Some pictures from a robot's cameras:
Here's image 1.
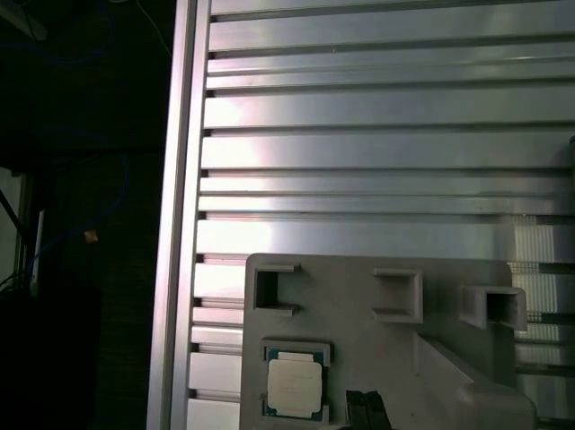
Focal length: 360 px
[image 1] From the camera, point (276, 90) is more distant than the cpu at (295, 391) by 5 centimetres.
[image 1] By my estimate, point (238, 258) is 32 centimetres from the camera.
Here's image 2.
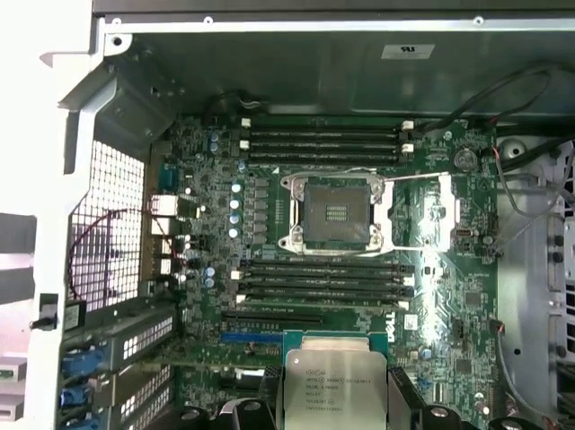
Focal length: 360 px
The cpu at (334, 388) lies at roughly 14 centimetres from the camera.
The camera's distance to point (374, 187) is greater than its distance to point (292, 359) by 18 centimetres.
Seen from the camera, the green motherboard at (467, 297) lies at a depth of 31 centimetres.
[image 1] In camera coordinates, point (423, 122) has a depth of 31 centimetres.
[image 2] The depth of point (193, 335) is 32 centimetres.
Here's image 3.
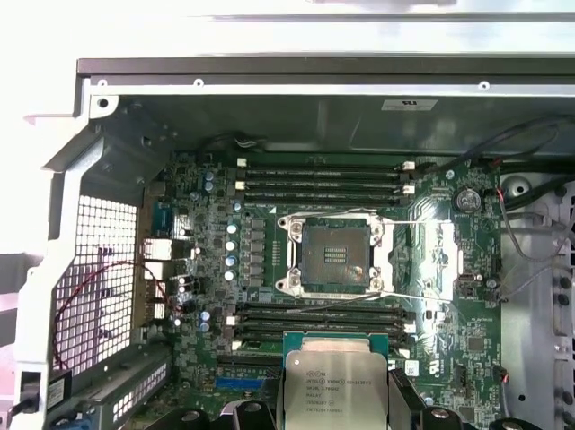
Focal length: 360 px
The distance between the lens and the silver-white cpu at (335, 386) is 14 centimetres.
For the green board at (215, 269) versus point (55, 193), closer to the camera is point (55, 193).
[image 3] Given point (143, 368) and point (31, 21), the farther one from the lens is point (143, 368).
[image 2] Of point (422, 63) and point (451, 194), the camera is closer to point (422, 63).
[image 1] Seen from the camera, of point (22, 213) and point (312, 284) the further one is point (22, 213).
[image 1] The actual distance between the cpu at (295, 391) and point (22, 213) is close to 126 centimetres.
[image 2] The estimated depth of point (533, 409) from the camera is 30 centimetres.
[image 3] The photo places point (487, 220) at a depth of 31 centimetres.
